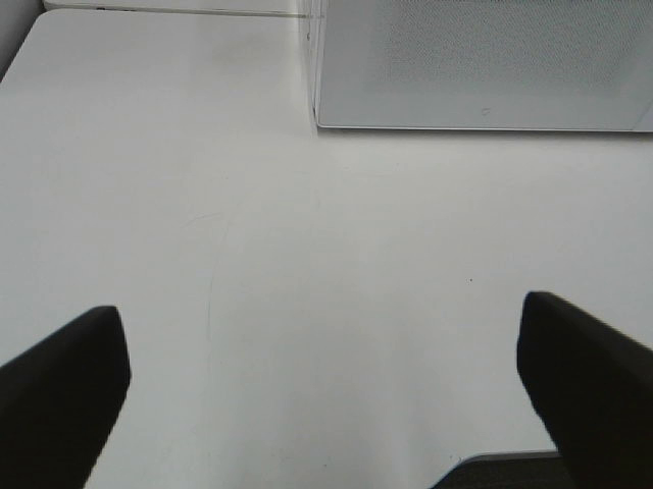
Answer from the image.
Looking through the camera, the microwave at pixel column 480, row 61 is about 48.6 cm away.
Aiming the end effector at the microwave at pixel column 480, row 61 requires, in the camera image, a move up.
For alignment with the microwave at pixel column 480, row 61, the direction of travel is right.
